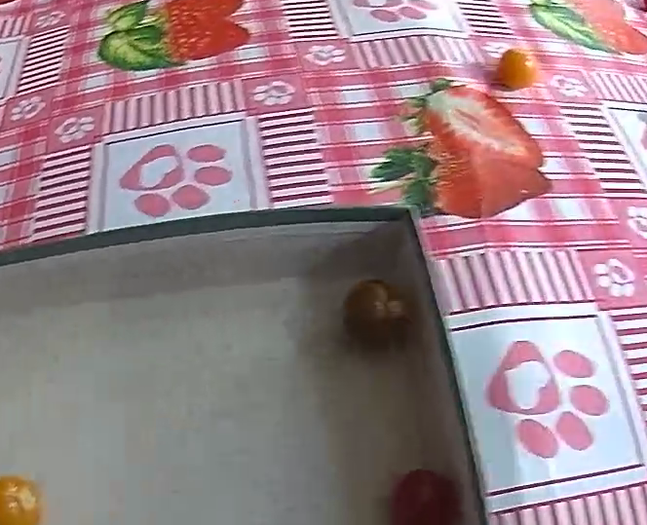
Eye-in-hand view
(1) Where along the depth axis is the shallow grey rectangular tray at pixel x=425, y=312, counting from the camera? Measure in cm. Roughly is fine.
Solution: Around 20 cm
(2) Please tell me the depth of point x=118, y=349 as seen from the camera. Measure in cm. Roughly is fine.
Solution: Around 21 cm
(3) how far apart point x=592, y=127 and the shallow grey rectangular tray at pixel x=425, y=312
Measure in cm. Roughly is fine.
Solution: Around 16 cm
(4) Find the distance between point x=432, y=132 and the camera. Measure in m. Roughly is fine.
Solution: Around 0.27 m
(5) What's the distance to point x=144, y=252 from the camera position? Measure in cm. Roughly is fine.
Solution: Around 20 cm
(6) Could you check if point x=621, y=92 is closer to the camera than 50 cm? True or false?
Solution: True
